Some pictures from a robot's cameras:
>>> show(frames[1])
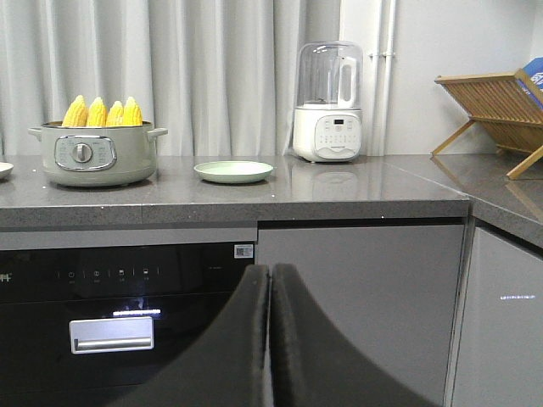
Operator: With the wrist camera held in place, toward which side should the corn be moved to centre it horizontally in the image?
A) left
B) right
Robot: B)
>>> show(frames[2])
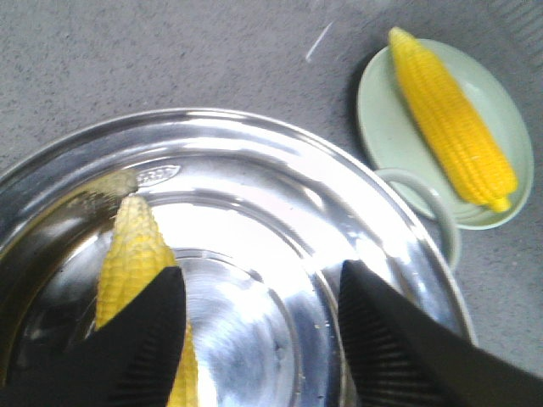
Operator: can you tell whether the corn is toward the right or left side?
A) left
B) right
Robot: B)
